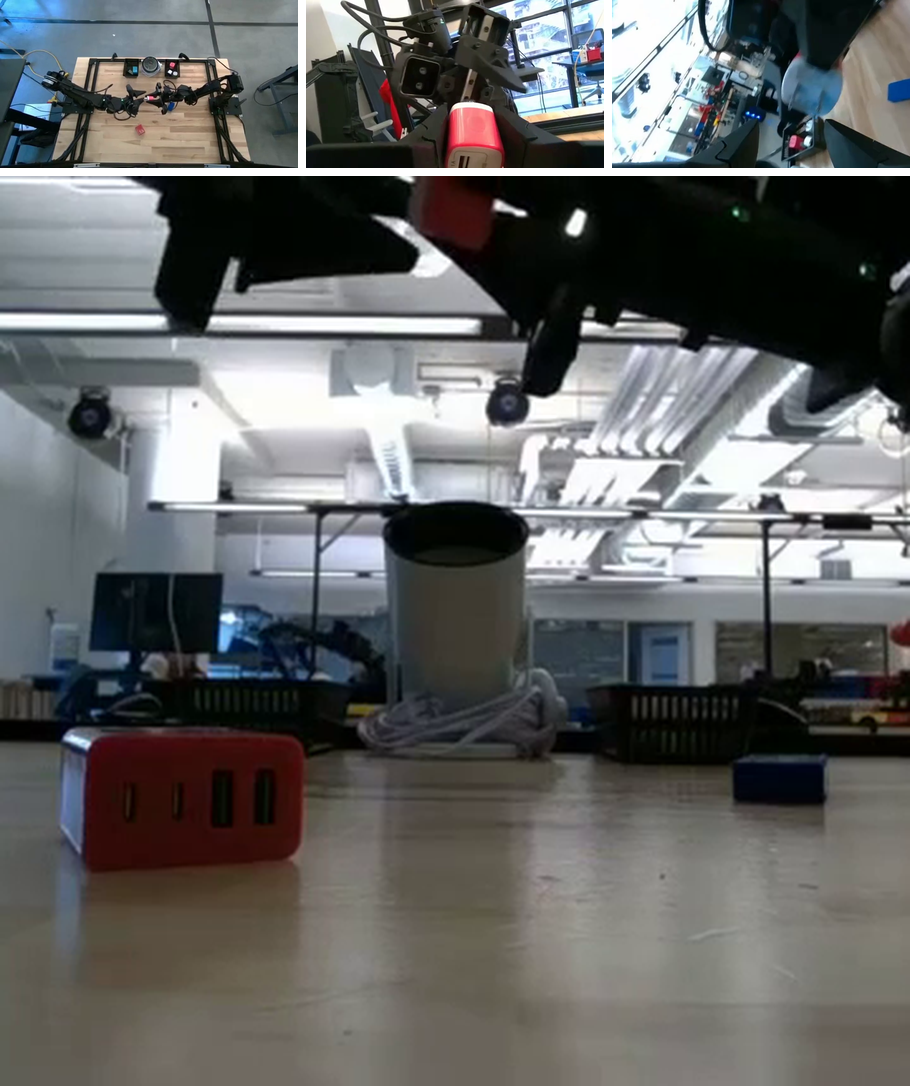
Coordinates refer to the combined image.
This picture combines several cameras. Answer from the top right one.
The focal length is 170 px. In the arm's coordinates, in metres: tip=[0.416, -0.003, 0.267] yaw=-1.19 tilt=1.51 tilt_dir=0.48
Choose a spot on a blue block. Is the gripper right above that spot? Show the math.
Blue block: at (909, 89)
Spot straight below the gripper: (796, 127)
Gap right in the picture ≈ 0.069 m
Gap up in the picture ≈ 0.174 m
Picture right, in the arm's axes = (cos(yaw), sin(yaw)) = (cos(-1.19), sin(-1.19)) = (0.372, -0.928)
Picture up, in the arm's axes = (-sin(yaw), cos(yaw)) = (0.928, 0.372)
Move = gap right × picture right + gap up × picture up = 0.069 × (0.372, -0.928) + 0.174 × (0.928, 0.372) = (0.187, 0.001) m
Target = tip + move = (0.416, -0.003) + (0.187, 0.001) = (0.603, -0.002) m
Length of the move = √(0.187² + 0.001²) = 0.187 m
Lined up (within 0.02 m)? 0.187 ≥ 0.02, so no
